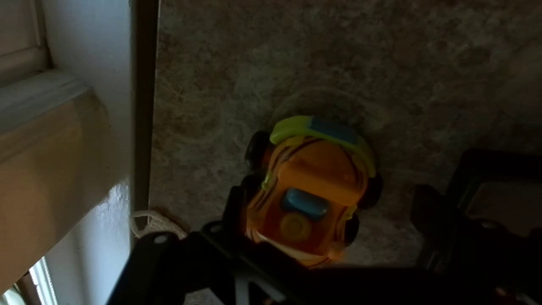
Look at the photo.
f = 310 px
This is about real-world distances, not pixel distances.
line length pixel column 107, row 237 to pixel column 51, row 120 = 22.5 cm
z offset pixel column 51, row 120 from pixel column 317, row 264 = 4.9 cm
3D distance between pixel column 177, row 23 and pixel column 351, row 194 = 15.8 cm
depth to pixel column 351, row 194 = 17.5 cm
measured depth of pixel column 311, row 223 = 21.0 cm
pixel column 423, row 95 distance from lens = 19.6 cm
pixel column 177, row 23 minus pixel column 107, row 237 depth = -22.4 cm
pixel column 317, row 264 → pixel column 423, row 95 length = 13.2 cm
